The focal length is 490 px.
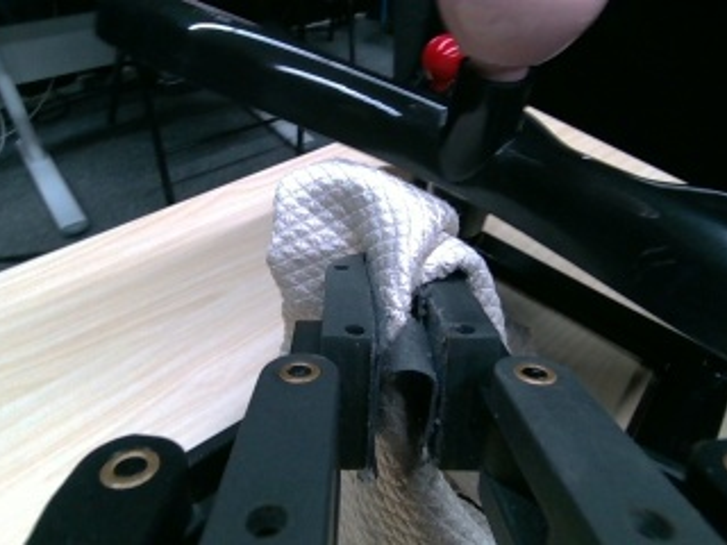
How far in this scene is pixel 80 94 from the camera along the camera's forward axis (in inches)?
67.79

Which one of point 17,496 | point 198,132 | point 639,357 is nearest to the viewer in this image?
point 17,496

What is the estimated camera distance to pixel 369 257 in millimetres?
109

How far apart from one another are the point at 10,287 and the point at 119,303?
0.269ft

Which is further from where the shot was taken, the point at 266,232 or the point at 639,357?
the point at 266,232

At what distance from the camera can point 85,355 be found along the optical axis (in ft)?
1.02

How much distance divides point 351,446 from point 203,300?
29.4 centimetres

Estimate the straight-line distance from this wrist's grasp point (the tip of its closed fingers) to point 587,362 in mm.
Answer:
281

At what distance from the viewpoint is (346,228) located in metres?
0.12

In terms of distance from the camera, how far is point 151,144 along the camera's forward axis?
1574 mm

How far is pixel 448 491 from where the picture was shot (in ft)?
0.30

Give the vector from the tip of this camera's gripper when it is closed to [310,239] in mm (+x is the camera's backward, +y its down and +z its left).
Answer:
(-6, -14, 19)

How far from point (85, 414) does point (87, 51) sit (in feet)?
4.67

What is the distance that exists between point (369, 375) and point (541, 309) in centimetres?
32.5

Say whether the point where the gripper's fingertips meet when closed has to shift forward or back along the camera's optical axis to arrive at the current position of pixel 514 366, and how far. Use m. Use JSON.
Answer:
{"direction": "back", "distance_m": 0.038}

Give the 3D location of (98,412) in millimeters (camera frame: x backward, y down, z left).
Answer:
(-284, 83, 157)

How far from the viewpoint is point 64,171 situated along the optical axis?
1.44 metres

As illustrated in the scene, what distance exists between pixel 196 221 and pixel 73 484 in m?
0.38

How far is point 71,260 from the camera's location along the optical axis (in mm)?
367

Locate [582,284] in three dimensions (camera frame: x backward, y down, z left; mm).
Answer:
(-382, 10, -167)

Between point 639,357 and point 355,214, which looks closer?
point 355,214

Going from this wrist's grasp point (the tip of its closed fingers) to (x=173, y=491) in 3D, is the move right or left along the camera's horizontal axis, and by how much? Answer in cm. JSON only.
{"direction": "left", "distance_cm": 2.7}

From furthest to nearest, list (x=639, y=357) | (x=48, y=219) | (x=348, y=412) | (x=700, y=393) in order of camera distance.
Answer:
(x=48, y=219) > (x=639, y=357) > (x=700, y=393) > (x=348, y=412)

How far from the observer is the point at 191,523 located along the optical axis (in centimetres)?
5.9

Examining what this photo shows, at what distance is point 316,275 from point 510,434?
6.5 centimetres

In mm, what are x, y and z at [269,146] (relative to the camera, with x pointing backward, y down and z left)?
(-1611, -416, 312)

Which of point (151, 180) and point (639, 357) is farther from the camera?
point (151, 180)
